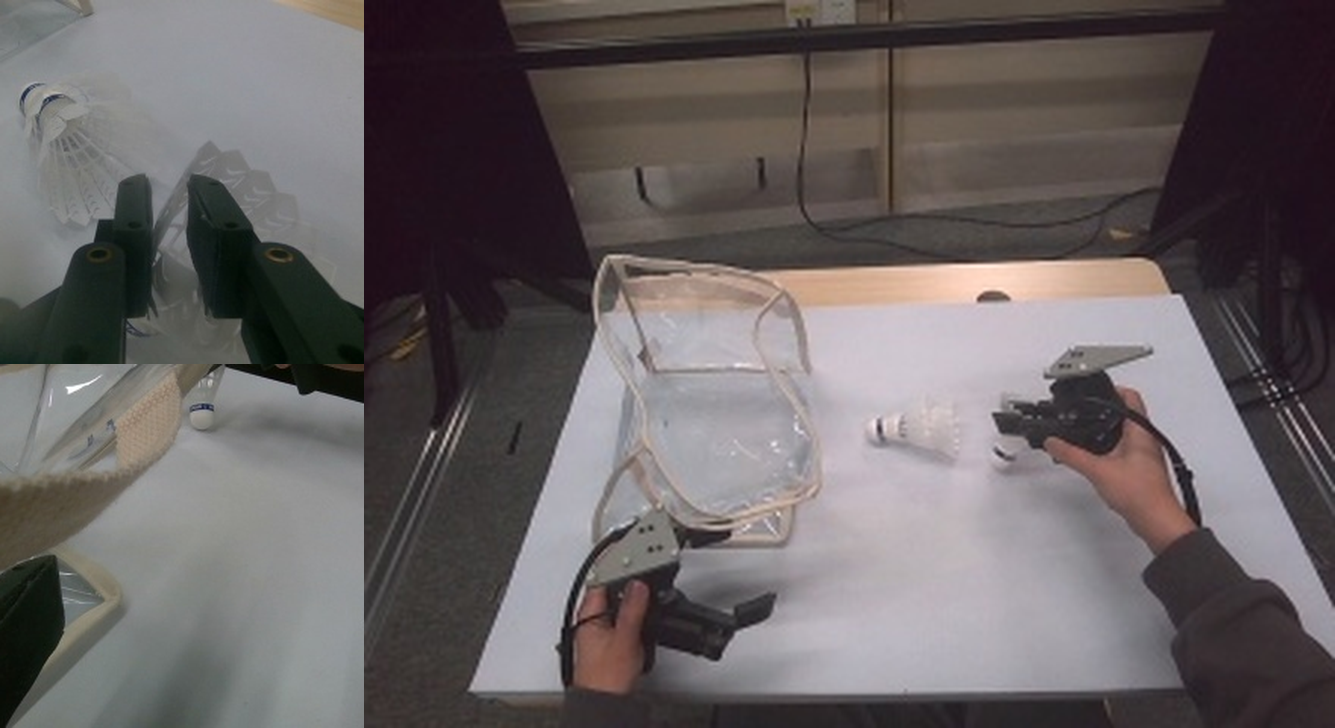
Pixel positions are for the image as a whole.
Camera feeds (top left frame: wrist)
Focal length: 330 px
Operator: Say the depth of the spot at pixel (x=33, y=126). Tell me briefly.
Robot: 7.1 inches from the camera.
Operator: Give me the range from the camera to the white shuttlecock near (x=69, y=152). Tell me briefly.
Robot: The camera is 7.2 inches from the white shuttlecock near (x=69, y=152).
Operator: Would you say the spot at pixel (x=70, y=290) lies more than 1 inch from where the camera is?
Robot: Yes
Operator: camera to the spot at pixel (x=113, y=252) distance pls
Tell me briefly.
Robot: It's about 2.8 inches away.
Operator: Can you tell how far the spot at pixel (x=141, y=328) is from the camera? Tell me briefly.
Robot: The camera is 4.7 inches from the spot at pixel (x=141, y=328).
